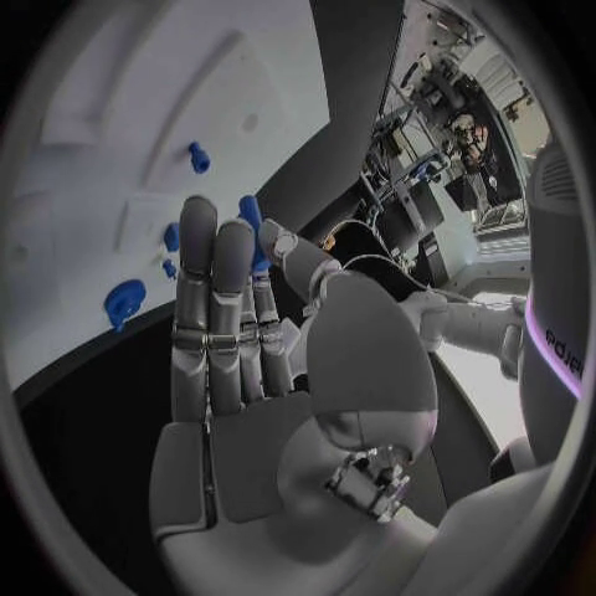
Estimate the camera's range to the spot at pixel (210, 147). Roughly 106 millimeters.
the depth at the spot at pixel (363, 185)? Roughly 1026 millimeters.
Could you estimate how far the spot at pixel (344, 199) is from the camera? Roughly 1199 millimeters.
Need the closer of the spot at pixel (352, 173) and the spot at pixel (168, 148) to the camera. The spot at pixel (168, 148).
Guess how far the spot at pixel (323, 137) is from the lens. Roughly 201 millimeters.
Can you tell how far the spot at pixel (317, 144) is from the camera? Roughly 210 millimeters.
